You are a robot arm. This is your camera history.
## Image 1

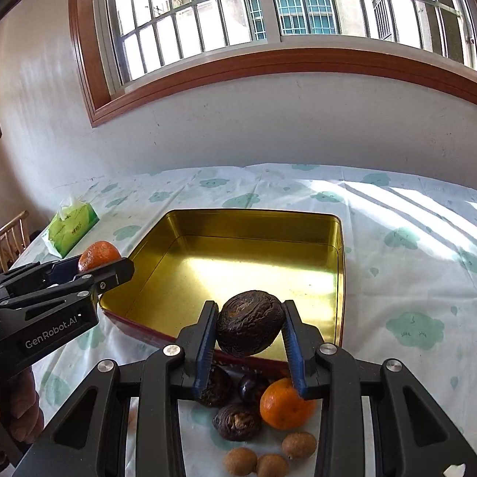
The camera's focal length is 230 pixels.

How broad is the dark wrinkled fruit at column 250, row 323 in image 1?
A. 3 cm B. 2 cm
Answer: A
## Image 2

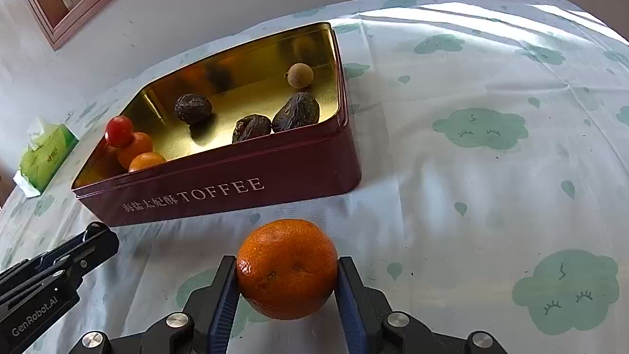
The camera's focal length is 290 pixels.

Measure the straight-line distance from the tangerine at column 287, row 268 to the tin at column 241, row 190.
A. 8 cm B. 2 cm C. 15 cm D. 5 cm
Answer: A
